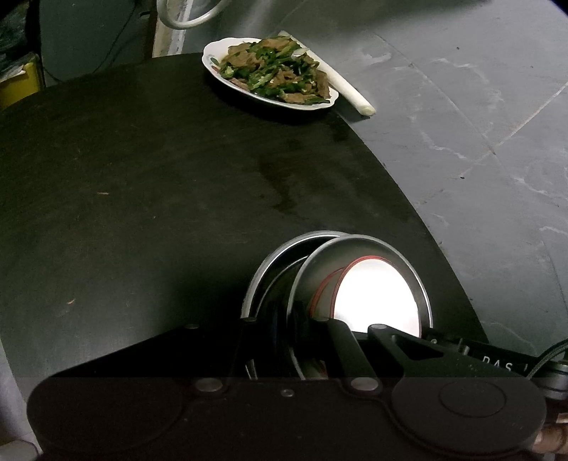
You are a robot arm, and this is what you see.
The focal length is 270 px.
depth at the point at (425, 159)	31.0 centimetres
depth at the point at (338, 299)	15.3 centimetres
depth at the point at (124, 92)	24.2 centimetres
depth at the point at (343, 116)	37.6 centimetres
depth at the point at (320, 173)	30.0 centimetres
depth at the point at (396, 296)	17.7 centimetres
